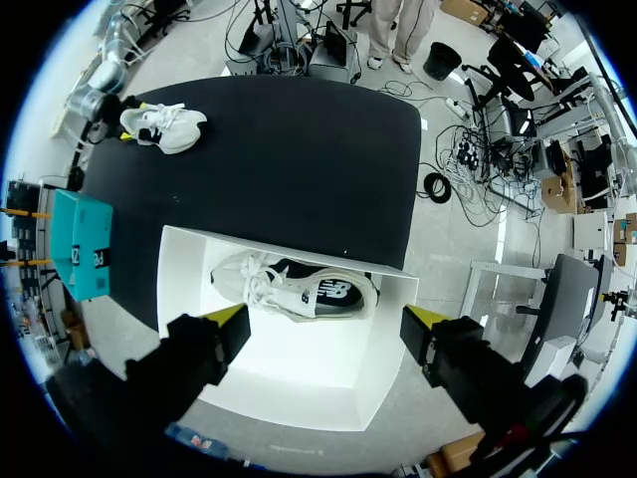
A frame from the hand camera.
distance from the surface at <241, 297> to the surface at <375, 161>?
About 0.360 m, straight-line.

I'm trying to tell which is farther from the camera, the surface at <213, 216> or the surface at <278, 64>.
The surface at <278, 64> is further away.

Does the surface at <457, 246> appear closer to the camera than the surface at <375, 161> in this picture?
no

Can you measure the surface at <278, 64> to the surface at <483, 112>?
About 1.606 m.

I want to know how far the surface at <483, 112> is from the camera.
The depth is 1.105 m.

